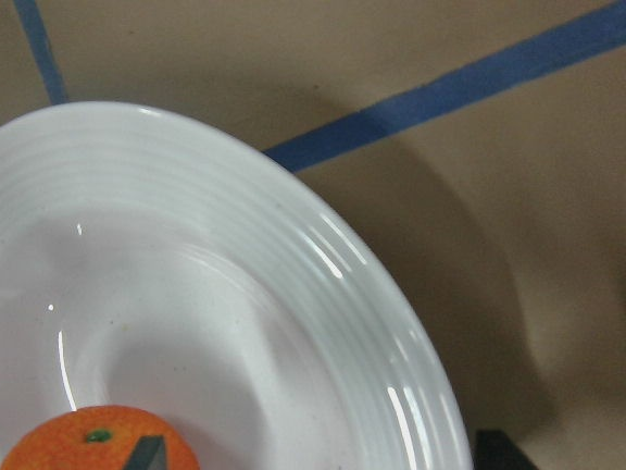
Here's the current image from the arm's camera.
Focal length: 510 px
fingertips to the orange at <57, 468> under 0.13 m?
Yes
